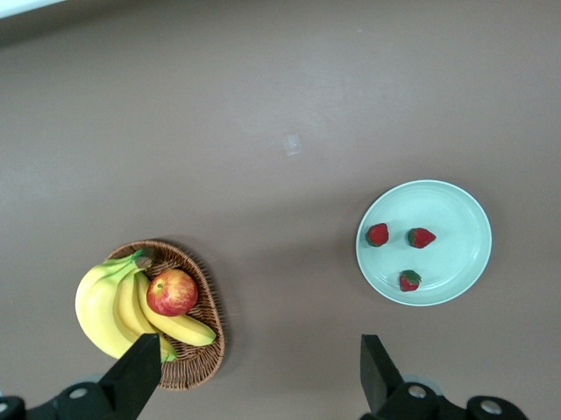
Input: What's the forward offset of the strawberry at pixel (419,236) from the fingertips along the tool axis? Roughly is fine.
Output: Around 34 centimeters
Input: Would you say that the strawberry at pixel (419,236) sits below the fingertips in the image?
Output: No
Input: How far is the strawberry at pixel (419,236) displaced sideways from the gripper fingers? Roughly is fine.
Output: Right by 21 centimeters
